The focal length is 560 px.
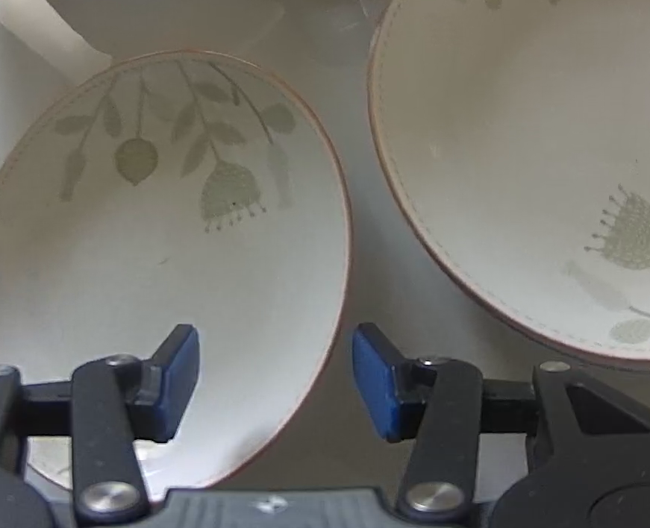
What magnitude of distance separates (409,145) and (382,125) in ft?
0.037

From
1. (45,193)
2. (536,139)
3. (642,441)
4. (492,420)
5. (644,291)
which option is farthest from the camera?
(45,193)

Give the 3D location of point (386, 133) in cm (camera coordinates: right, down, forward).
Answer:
(2.1, -4.3, 17.9)

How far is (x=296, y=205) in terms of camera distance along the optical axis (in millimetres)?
198

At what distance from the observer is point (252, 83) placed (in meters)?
0.205

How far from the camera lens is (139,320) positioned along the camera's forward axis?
22.0cm

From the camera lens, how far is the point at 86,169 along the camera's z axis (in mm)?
239

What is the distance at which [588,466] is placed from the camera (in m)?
0.061

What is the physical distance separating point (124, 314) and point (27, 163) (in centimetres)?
8.9

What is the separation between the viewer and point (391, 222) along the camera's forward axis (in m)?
0.210

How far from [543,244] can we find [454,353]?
1.92 inches

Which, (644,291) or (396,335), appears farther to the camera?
(396,335)

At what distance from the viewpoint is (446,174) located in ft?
0.600

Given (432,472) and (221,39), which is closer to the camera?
(432,472)

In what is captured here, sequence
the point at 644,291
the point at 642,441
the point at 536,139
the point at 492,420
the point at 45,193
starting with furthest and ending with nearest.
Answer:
the point at 45,193 > the point at 536,139 > the point at 644,291 > the point at 492,420 > the point at 642,441

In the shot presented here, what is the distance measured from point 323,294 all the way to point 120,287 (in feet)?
0.331

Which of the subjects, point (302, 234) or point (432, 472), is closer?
point (432, 472)

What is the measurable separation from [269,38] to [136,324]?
14.6cm

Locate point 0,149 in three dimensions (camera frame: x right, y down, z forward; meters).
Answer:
(-0.194, -0.066, 0.287)

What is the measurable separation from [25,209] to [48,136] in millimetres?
37

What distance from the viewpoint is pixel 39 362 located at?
21.5 centimetres

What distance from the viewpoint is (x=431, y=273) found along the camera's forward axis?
0.661ft

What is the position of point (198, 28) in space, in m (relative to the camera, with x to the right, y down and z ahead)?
(-0.065, -0.122, 0.264)
